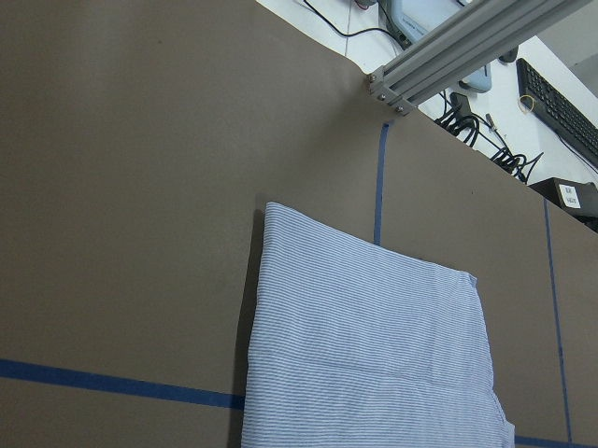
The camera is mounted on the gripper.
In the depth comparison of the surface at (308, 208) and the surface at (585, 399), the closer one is the surface at (308, 208).
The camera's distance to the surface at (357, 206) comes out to forty-eight centimetres.
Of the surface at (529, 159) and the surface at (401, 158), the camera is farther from the surface at (529, 159).
